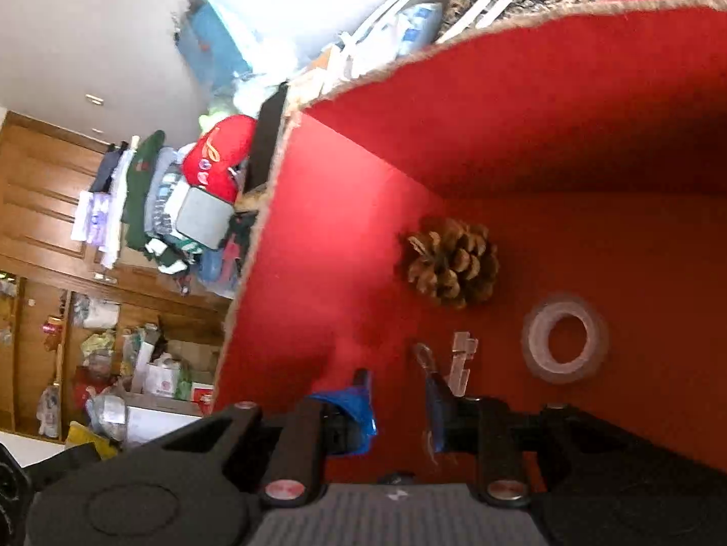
<question>Drag the tape roll horizontally toward the nearest side edge of the frame. Which of its sides is at the front, right or left?</question>
<answer>right</answer>
<question>Would the tape roll mostly fit inside a crop of the image's left half?</question>
<answer>no</answer>
